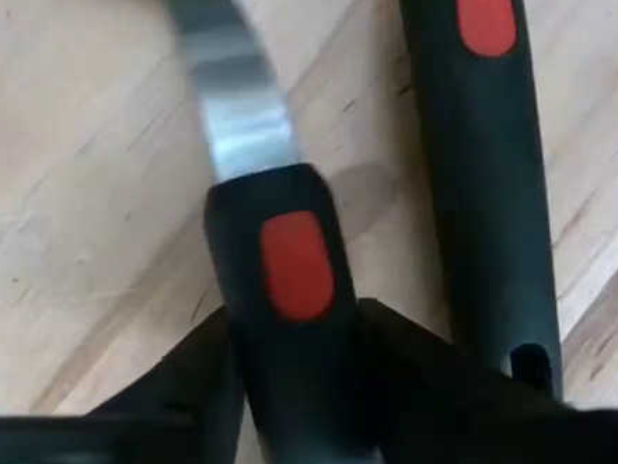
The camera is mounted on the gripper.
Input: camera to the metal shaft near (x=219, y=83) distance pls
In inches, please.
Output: 3.6 in
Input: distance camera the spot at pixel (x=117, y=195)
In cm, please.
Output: 10.4 cm
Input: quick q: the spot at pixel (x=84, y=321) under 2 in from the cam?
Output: no
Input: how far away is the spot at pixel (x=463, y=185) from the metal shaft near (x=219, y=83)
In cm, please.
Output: 5.4 cm
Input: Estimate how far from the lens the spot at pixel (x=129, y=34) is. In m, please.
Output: 0.105 m
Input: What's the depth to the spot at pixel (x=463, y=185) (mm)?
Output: 96 mm
